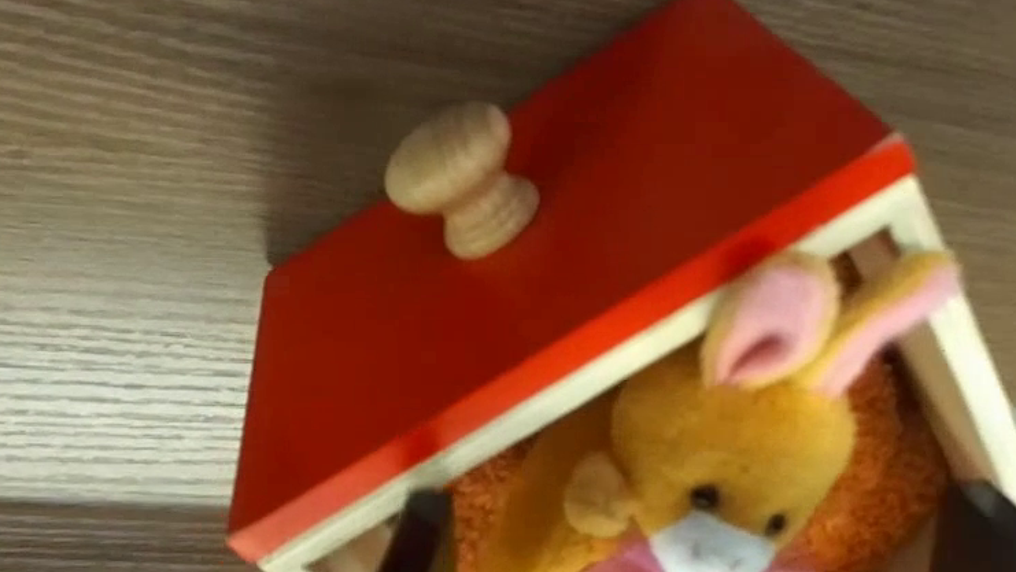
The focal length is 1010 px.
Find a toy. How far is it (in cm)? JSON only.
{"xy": [686, 471], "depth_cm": 14.9}
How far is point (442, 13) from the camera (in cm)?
20.9
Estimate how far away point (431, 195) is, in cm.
17.1
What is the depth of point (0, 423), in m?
0.258
